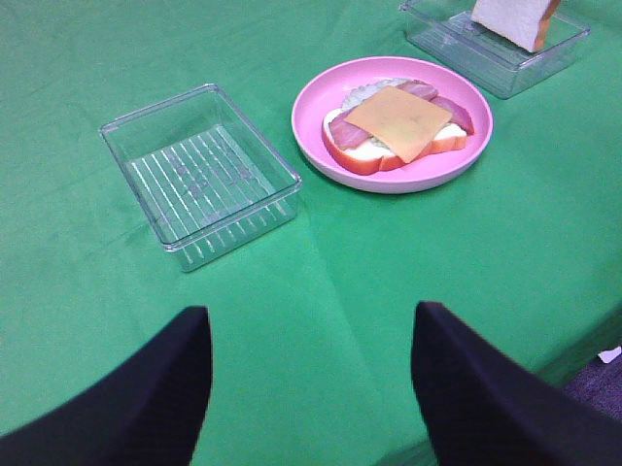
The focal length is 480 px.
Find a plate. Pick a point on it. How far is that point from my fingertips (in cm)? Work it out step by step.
Where the fingertips would meet: at (308, 337), depth ≈ 12.1 cm
Plate: at (325, 92), depth ≈ 56.5 cm
Forward = object depth - fingertip depth = 56.5 - 12.1 = 44.4 cm
Right of the fingertips ≈ 1.9 cm
Down from the fingertips ≈ -17.2 cm
Total distance = √(forward² + right² + down²) = √(44.4² + 1.9² + (-17.2)²) = 47.7 cm
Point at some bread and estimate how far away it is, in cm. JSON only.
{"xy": [519, 19], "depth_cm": 61.6}
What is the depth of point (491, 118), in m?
0.501
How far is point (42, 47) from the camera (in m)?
0.702
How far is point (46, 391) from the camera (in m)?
0.367
